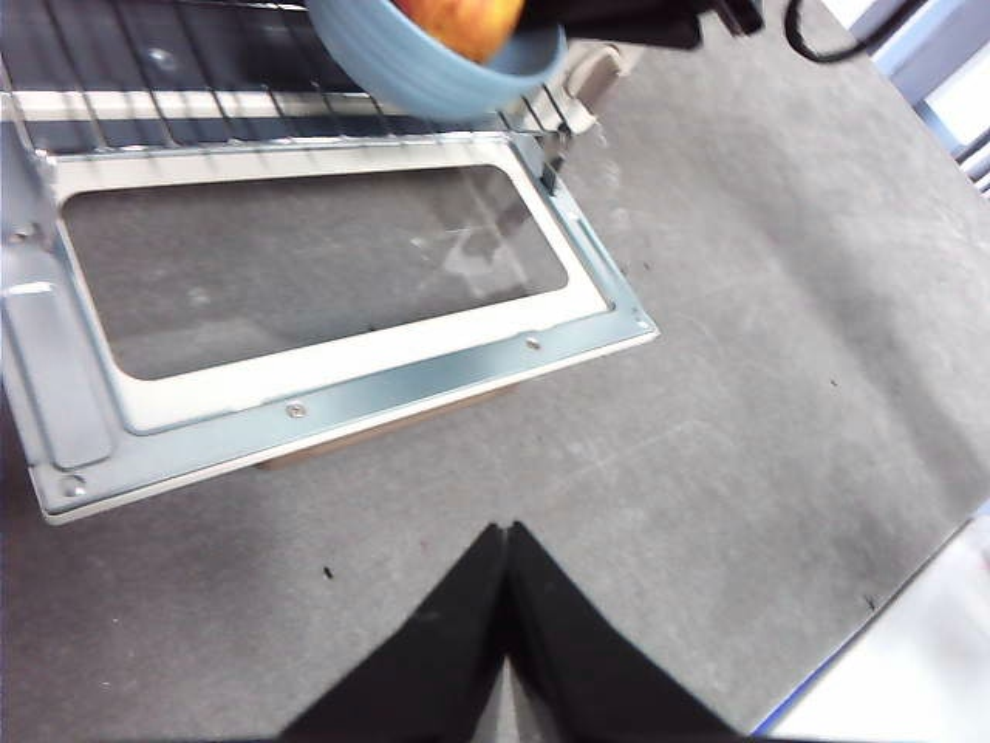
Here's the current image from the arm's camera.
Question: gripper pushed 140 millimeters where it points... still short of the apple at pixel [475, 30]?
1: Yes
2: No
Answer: 1

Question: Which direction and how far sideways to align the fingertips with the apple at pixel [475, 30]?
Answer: Left by 14 millimeters.

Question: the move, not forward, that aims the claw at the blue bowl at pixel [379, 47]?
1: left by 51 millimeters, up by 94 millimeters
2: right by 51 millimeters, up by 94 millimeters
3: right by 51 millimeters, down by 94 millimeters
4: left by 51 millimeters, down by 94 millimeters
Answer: 1

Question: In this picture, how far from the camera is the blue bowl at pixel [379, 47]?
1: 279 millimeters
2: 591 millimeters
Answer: 1

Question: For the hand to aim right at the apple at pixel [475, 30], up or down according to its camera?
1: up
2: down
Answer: 1

